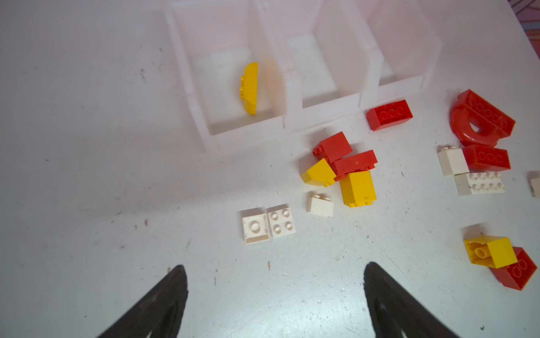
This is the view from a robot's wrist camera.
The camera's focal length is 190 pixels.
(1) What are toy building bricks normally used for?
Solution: They are snapped together to build models and other structures for play.
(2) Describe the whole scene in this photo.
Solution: Red, yellow and white toy bricks are scattered over a pale surface, mostly in the middle and on the right. A pale container with separate compartments sits at the top, with one yellow piece inside it. Two dark gripper fingers reach in from the bottom edge.
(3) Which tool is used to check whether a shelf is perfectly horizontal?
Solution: A spirit level is used to check that a shelf is horizontal.
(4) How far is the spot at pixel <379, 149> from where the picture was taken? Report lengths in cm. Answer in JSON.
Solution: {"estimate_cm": 31.5}
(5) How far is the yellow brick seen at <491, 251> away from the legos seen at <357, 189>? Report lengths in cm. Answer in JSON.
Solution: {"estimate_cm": 20.6}
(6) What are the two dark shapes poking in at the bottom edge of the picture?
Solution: They look like the tips of the gripper's fingers.
